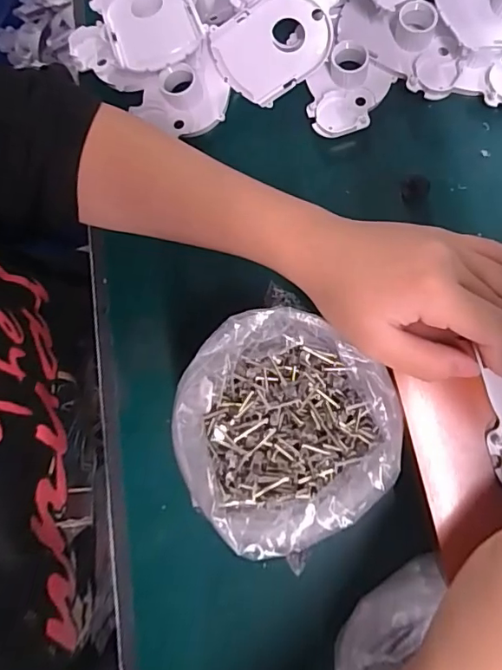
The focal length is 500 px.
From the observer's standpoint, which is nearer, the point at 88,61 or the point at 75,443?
the point at 75,443

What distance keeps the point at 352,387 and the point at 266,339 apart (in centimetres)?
5.1

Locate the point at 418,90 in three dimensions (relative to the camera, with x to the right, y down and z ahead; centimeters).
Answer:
(12.3, -17.8, 31.5)

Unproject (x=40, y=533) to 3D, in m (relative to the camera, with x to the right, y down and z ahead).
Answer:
(-0.084, 0.072, 0.260)

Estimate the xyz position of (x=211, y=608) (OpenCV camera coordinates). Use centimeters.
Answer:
(-1.6, 14.2, 36.1)

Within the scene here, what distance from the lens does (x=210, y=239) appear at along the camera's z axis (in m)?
0.302

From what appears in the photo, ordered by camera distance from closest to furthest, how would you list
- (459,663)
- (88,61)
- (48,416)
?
(459,663) < (48,416) < (88,61)

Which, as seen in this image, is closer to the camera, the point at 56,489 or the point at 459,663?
the point at 459,663

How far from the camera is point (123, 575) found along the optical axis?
0.364m

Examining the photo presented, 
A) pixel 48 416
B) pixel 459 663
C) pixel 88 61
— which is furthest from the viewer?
pixel 88 61

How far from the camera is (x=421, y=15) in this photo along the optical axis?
0.971 feet

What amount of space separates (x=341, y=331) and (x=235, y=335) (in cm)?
5.5

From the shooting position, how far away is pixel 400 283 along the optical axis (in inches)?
9.13

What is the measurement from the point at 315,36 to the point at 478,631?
0.334 m

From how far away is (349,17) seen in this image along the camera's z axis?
320 mm

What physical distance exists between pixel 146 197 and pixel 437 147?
0.685ft

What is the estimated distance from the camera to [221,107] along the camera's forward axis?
351 mm

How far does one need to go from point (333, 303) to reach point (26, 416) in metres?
0.148

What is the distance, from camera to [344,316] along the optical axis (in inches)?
10.11

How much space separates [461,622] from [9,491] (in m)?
0.188

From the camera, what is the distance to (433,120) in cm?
33.0

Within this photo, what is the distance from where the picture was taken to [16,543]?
0.810ft
